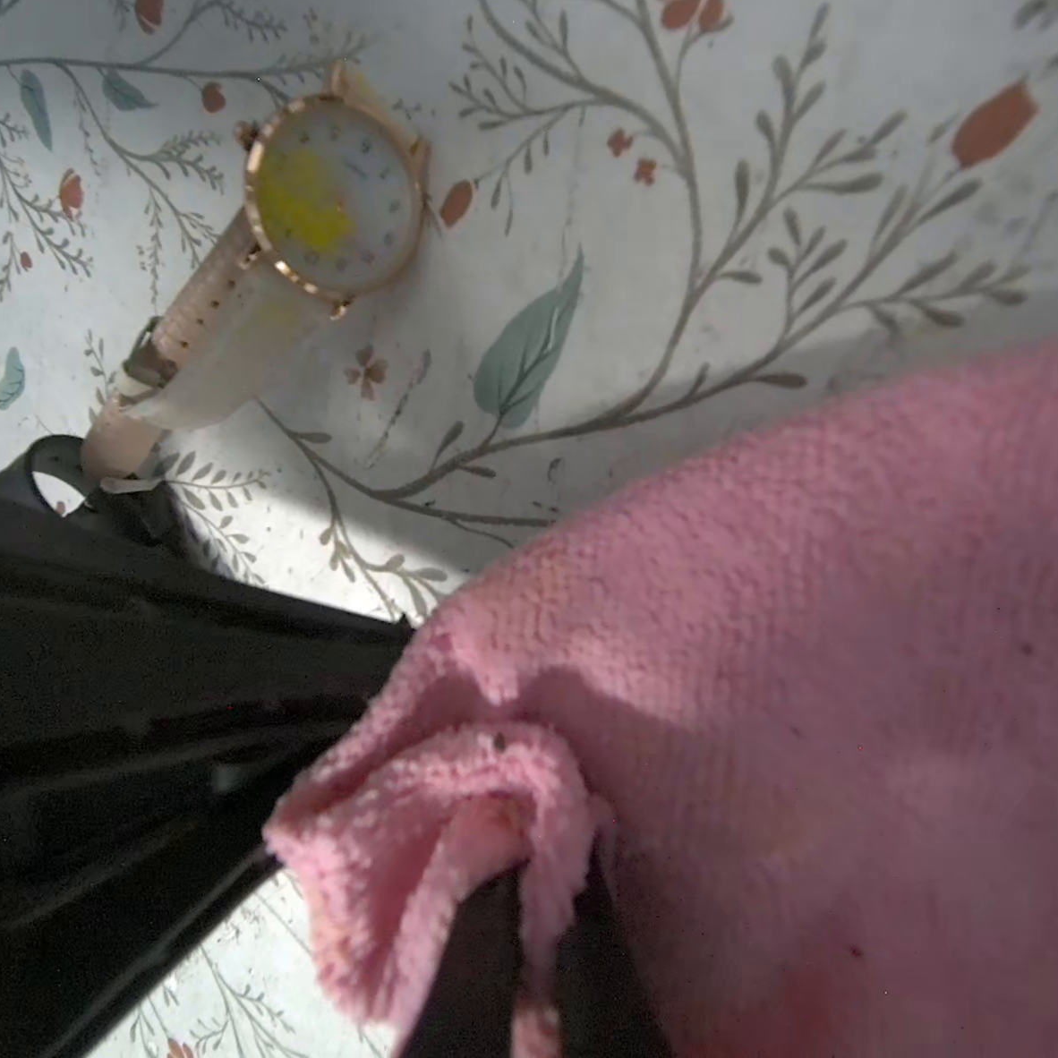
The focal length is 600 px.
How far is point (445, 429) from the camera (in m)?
0.12
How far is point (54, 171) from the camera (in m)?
0.17
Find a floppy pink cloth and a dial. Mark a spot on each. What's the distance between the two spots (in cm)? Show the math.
Floppy pink cloth: pixel (973, 675), depth ≈ 7.8 cm
Dial: pixel (334, 201), depth ≈ 11.1 cm
Difference in the image plane ≈ 11.9 cm
Depth difference = 11.1 - 7.8 = 3.3 cm
Total distance = sqrt(difference in the image plane^2 + depth difference^2) = sqrt(11.9^2 + 3.3^2) = 12.3 cm
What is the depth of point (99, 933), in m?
0.07
